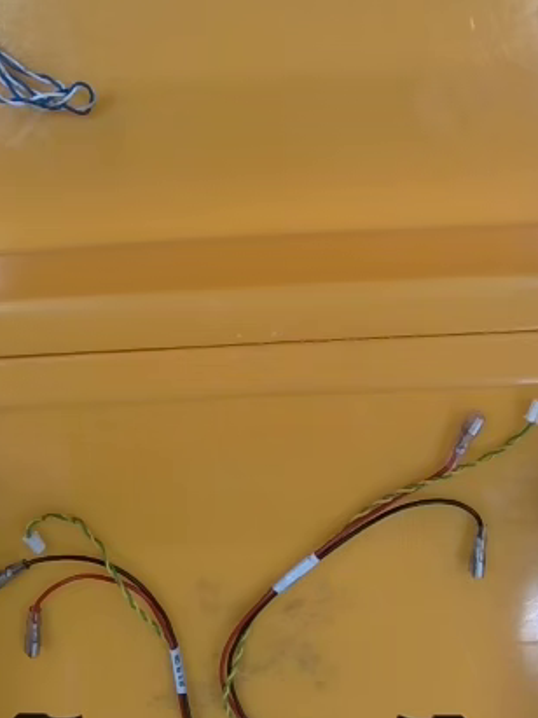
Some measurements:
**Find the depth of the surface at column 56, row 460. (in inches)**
approximately 10.2in

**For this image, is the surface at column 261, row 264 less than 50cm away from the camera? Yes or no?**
yes

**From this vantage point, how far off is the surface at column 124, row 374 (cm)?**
approximately 18.4cm

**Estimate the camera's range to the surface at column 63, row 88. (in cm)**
approximately 22.1cm

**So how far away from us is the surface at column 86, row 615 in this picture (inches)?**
approximately 11.0in

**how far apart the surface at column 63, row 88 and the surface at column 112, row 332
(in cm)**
approximately 9.1cm

